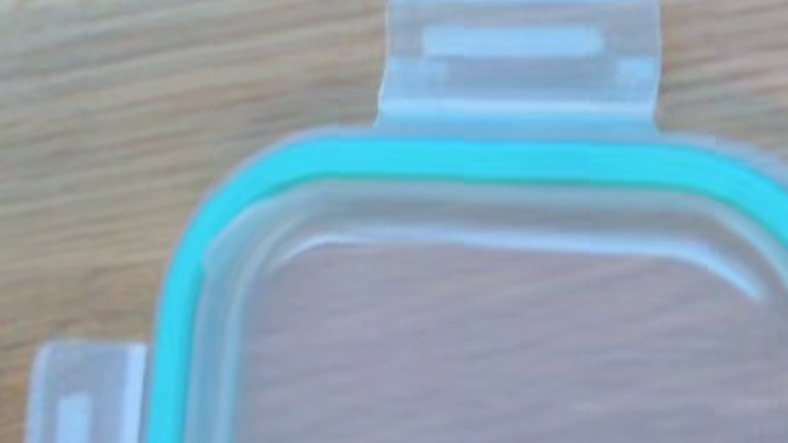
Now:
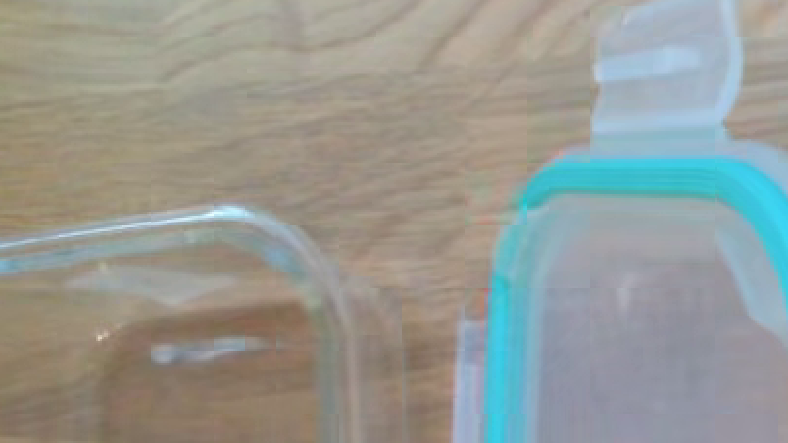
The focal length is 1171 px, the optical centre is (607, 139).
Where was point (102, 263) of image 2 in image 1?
out of view
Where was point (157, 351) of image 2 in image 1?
out of view
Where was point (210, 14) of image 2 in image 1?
out of view
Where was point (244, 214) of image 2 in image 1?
out of view
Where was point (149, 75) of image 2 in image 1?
out of view
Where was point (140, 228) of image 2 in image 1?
out of view
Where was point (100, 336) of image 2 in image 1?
out of view
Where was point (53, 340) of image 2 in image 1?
out of view
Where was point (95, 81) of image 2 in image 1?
out of view
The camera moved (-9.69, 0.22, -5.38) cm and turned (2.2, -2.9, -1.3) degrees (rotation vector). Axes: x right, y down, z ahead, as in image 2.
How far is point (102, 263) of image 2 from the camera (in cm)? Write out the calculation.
In image 1: out of view, so can't triangulate
Depth by eye ≈ 33.6 cm
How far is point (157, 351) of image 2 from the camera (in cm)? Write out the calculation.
In image 1: out of view, so can't triangulate
Depth by eye ≈ 32.5 cm
